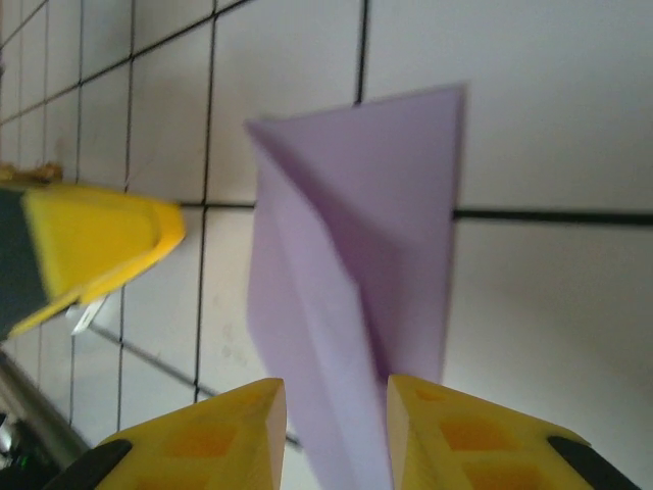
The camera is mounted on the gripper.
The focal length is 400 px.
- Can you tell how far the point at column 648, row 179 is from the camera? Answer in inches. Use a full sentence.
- Measured from the camera, the point at column 648, row 179 is 3.7 in away.
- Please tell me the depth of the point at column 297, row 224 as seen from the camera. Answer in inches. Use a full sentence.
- The depth of the point at column 297, row 224 is 6.7 in.
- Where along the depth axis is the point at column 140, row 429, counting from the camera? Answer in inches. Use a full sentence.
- The point at column 140, row 429 is at a depth of 2.7 in.
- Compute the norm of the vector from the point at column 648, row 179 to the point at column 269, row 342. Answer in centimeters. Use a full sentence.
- Measured in 3D, the distance from the point at column 648, row 179 to the point at column 269, row 342 is 14.7 cm.
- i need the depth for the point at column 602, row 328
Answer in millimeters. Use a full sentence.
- The point at column 602, row 328 has a depth from the camera of 100 mm.
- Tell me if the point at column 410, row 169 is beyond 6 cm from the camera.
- yes
